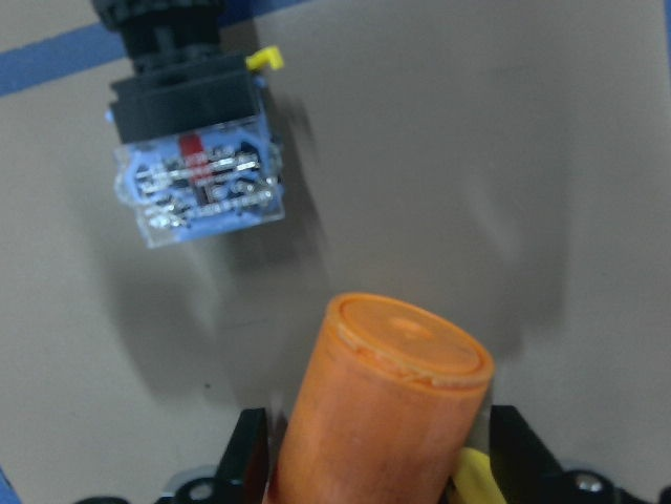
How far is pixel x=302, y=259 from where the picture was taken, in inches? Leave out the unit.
5.7
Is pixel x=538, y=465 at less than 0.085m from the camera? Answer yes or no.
no
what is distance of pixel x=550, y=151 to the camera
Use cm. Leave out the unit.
14.2
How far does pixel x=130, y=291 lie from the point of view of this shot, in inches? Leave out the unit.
5.7
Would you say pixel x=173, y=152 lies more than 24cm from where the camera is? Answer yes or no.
no
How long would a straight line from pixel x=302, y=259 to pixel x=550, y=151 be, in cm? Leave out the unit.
7.9
